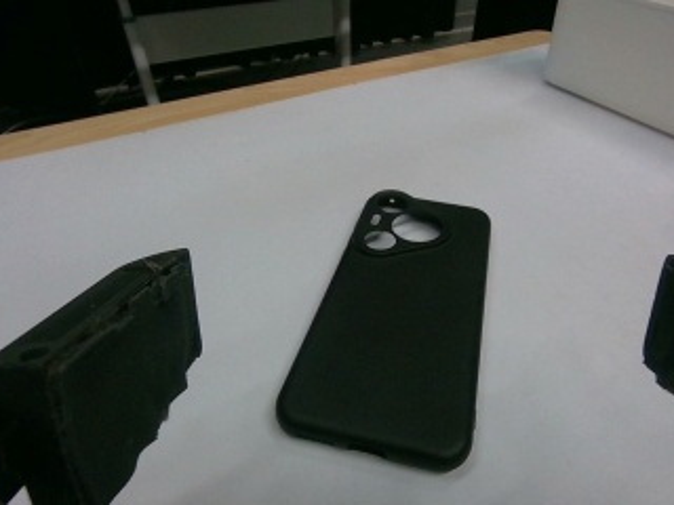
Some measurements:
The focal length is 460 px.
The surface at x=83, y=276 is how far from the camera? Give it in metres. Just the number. 0.254
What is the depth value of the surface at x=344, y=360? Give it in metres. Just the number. 0.194
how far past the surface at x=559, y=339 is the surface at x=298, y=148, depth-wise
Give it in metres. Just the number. 0.147
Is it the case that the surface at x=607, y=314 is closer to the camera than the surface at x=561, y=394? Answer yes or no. No.
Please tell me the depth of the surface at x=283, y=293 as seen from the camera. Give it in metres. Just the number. 0.239
